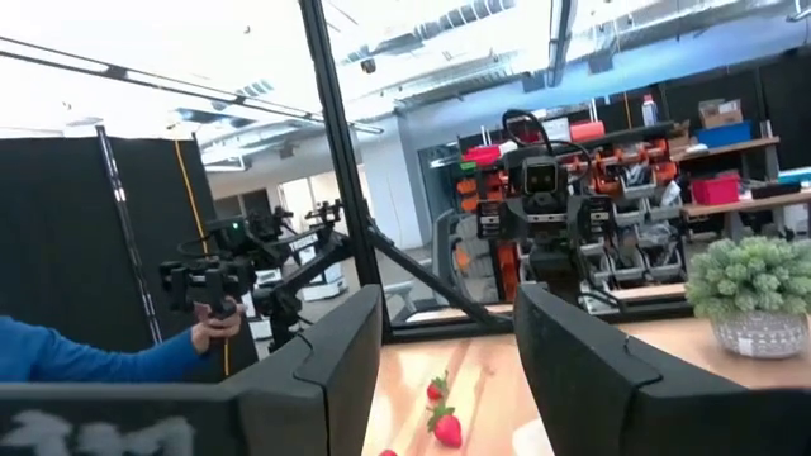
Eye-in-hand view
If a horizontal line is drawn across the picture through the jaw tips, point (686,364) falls below it.
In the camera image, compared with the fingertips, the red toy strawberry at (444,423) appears lower.
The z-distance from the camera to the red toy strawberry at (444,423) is 0.462m.
